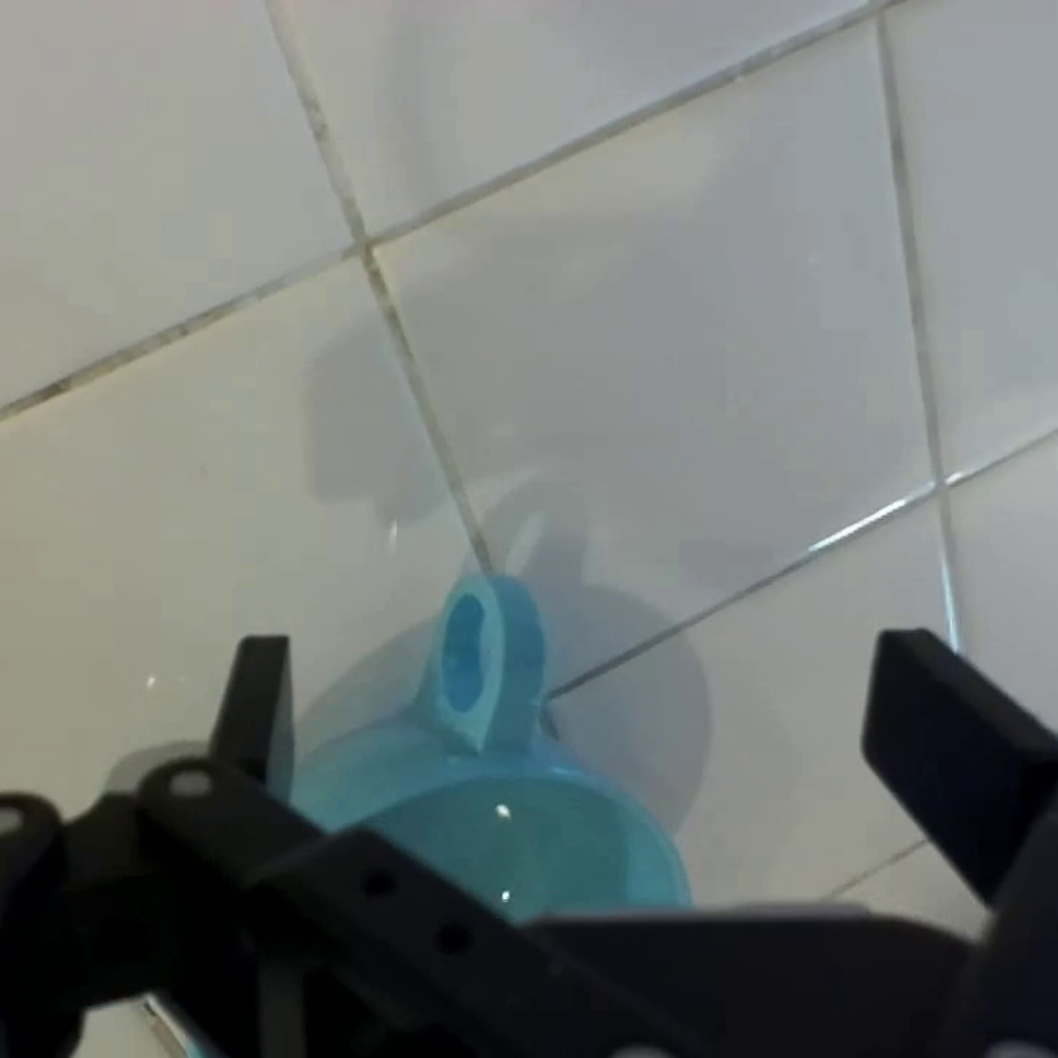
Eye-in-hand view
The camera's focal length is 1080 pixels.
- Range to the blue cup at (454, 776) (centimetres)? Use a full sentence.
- From the lens, the blue cup at (454, 776) is about 22.4 centimetres away.
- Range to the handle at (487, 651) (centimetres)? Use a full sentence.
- From the lens, the handle at (487, 651) is about 22.9 centimetres away.
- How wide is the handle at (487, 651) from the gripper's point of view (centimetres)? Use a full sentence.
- To grasp the handle at (487, 651), the gripper must open about 2.5 centimetres.
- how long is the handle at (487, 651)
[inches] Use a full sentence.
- The length of the handle at (487, 651) is about 1.5 inches.
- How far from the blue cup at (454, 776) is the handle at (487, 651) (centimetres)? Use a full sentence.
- Going straight from the handle at (487, 651) to the blue cup at (454, 776) covers 2.7 centimetres.
